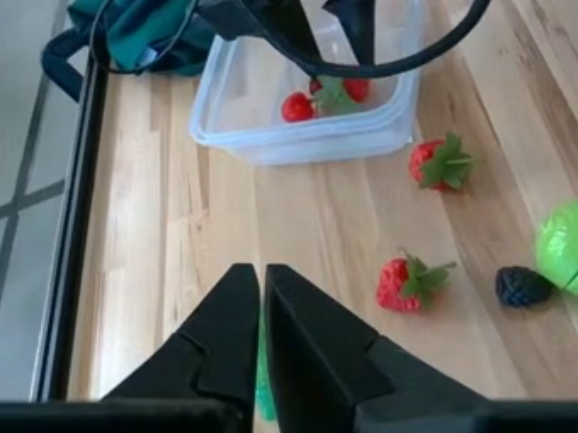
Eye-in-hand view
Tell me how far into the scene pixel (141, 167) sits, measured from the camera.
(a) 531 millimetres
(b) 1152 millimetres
a
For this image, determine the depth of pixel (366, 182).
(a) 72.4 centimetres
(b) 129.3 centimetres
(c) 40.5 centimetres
c
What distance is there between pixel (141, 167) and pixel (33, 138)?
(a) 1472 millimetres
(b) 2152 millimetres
b
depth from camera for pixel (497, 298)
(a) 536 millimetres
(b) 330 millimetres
b
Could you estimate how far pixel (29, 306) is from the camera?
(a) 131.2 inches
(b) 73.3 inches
b
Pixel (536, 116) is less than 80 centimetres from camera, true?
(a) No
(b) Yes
b
